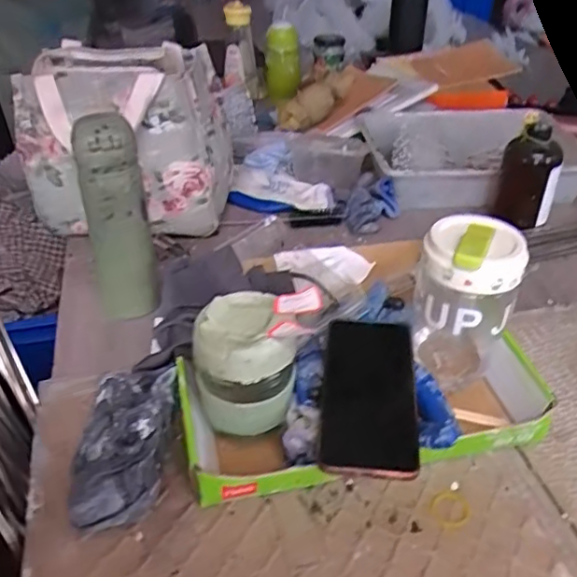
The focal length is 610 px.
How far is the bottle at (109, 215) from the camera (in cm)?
64.4
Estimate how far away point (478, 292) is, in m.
0.499
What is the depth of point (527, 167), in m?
0.771
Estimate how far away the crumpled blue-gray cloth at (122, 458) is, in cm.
49.2
